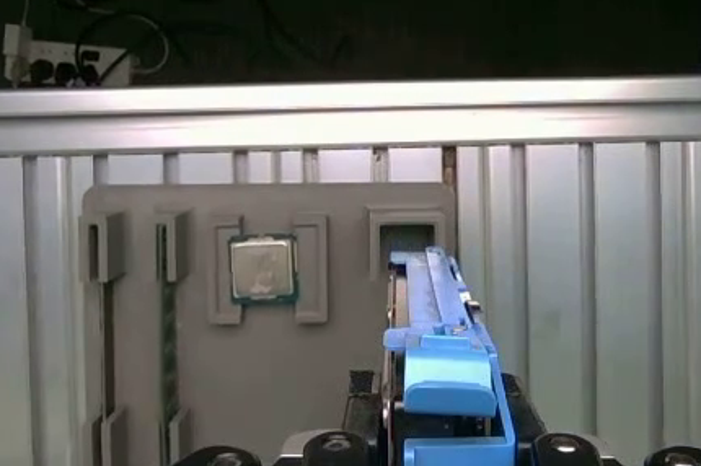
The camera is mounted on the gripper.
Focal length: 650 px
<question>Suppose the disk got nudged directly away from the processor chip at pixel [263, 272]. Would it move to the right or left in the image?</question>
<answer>right</answer>
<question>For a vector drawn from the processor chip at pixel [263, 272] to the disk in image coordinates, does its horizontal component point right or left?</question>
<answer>right</answer>
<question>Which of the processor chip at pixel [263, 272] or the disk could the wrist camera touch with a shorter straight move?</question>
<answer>the disk</answer>
